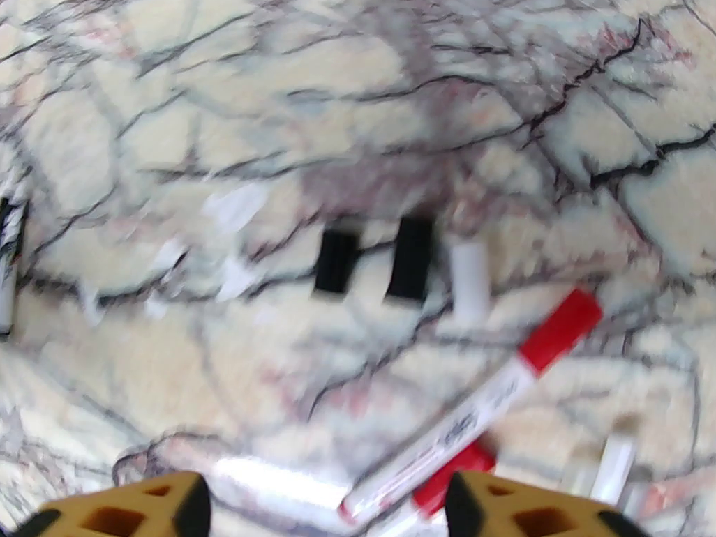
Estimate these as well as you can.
Does the right half of the photo contain more or less of the whitish cap at (471,280) than the left half?
Answer: More
The whitish cap at (471,280) would end up on which side, right or left, if the picture were turned through 180°?
Answer: Left
